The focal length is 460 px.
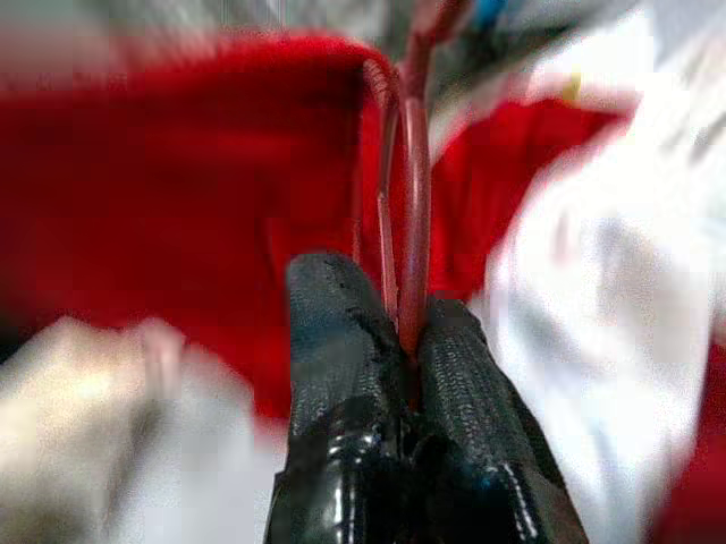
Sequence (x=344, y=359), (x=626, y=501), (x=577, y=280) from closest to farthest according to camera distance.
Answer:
(x=344, y=359), (x=626, y=501), (x=577, y=280)

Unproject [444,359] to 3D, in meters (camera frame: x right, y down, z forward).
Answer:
(0.011, 0.014, 0.068)

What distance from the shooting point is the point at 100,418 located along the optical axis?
45.4 cm

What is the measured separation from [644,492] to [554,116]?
22.3cm

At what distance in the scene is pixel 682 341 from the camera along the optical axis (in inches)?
5.82

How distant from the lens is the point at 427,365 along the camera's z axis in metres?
0.070

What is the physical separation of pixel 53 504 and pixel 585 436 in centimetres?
42.3

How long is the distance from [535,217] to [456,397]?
199 millimetres

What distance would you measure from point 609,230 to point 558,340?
48 millimetres

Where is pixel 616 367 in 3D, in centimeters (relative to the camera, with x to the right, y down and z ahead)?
(8.5, 3.4, 15.5)

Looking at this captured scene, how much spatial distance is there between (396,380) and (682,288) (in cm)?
13.4

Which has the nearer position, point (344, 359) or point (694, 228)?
point (344, 359)

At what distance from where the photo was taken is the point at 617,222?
0.179m

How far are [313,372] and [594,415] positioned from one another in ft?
0.413

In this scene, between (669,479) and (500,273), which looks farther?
(500,273)

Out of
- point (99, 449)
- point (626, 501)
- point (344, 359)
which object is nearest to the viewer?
point (344, 359)

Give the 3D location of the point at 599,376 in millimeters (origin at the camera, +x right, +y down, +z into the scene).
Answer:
(80, 38, 157)

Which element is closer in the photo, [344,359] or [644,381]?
[344,359]

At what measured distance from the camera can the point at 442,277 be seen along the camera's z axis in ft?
0.916

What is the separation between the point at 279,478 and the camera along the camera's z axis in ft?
0.192

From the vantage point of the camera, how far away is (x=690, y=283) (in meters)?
0.151

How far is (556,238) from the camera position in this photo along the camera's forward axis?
20.1cm

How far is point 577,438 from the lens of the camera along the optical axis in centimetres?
15.0
